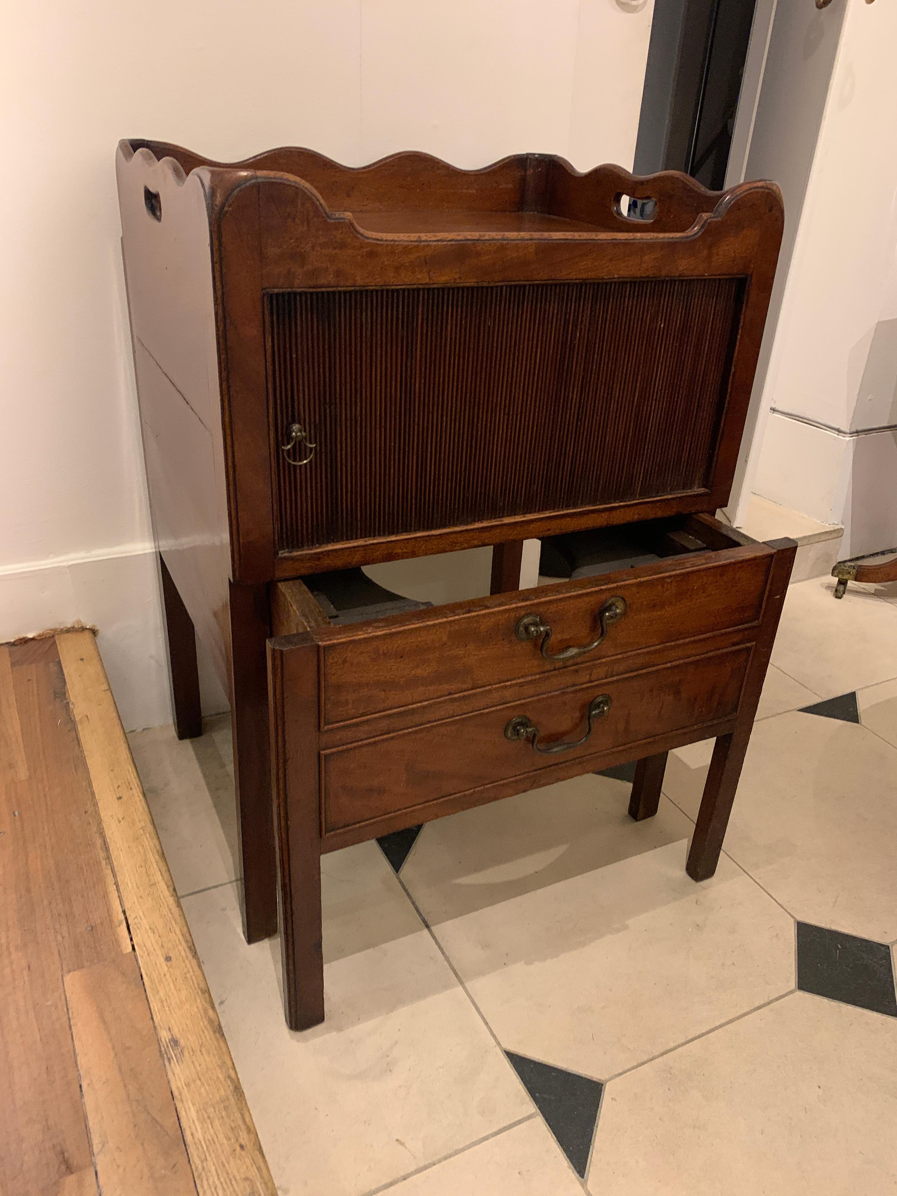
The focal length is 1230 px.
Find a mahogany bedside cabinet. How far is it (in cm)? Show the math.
Pixel: (440, 451)
Edge pixels: (321, 1019), (428, 158)
Size in pixels = √((428 - 321)² + (1019 - 158)²) = 868 px
Real size ≈ 73.7 cm
Distance = focal length · real size / size in pixels = 1230 · 73.7 / 868 = 104.4 cm
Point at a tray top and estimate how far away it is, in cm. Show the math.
Pixel: (469, 192)
Edge pixels: (120, 148), (713, 211)
Size in pixels = √((713 - 120)² + (211 - 148)²) = 596 px
Real size ≈ 60.8 cm
Distance = focal length · real size / size in pixels = 1230 · 60.8 / 596 = 125.5 cm
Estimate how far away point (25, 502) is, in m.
1.30
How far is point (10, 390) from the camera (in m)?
1.25
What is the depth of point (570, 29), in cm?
133.0
